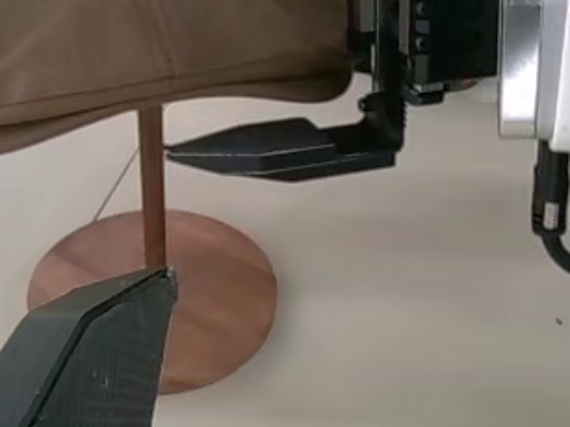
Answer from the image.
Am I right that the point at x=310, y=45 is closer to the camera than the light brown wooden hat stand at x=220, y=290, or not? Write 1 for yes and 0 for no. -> 1
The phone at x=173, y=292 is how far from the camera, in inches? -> Phone not visible
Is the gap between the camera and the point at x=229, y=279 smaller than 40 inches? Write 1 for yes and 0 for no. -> 1
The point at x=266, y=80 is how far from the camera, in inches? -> 11.5 inches
